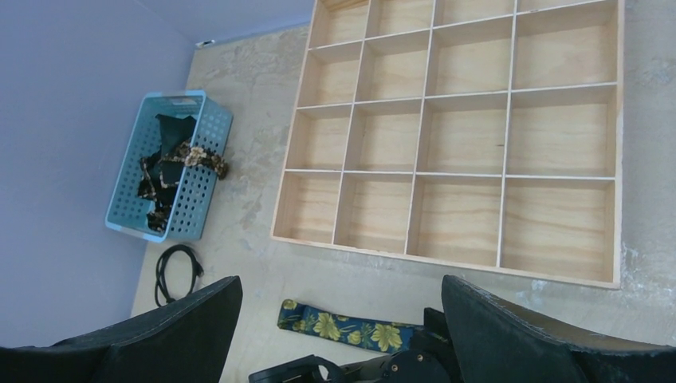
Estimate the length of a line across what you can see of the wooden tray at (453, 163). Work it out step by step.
Physical size: about 44.7 cm
Edge pixels: (289, 136), (621, 144)
Size in the image = sqrt((621 - 289)^2 + (144 - 136)^2) = 332 px
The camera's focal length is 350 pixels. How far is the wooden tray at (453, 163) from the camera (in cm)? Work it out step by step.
Distance from the camera = focal length * physical size / size in the image = 350 * 44.7 / 332 = 47.1 cm
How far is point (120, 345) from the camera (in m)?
0.067
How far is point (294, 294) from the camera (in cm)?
56.4
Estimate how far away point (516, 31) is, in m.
0.462
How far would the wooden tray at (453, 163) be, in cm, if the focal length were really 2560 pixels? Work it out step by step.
Distance from the camera = focal length * physical size / size in the image = 2560 * 44.7 / 332 = 344.7 cm
